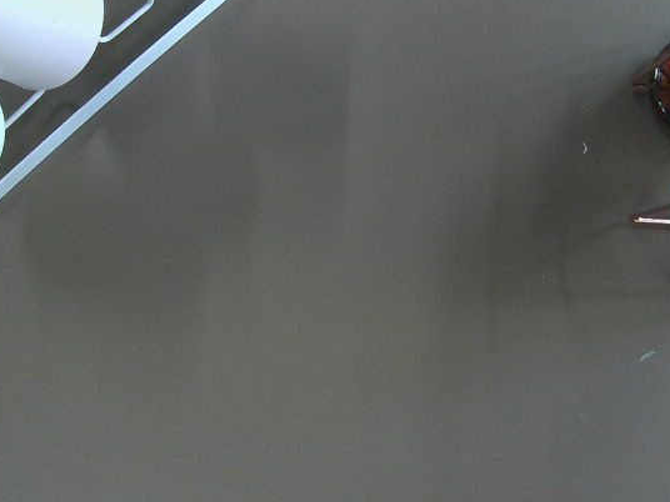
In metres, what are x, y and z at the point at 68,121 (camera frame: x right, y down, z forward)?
(-0.168, -0.081, 0.369)

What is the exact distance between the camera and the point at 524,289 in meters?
0.37

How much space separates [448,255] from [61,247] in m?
0.25

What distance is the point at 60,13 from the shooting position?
0.901 ft

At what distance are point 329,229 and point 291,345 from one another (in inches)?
3.06

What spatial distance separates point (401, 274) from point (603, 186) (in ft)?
0.47

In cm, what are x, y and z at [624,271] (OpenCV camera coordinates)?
(18.7, 1.3, 37.3)

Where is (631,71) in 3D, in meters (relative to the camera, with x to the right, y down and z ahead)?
(0.197, -0.119, 0.383)

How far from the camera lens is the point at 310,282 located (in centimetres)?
37.1

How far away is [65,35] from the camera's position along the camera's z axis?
280mm

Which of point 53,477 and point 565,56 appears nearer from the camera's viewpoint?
point 53,477

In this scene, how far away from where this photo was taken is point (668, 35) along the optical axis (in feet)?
1.26

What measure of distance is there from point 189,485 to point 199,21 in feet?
0.97

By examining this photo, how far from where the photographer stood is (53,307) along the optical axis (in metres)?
0.37

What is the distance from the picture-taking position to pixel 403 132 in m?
0.38

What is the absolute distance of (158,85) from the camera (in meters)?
0.38

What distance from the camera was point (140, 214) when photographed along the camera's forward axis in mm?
374

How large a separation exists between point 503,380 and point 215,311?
0.19 metres
